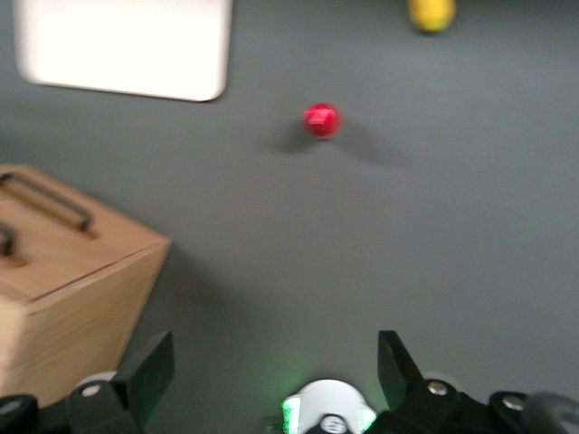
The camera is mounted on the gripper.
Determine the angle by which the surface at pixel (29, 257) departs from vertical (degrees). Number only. 2
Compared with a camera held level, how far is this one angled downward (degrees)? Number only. 77
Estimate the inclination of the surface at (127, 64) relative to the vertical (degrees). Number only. 89
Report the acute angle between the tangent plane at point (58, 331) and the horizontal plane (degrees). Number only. 85
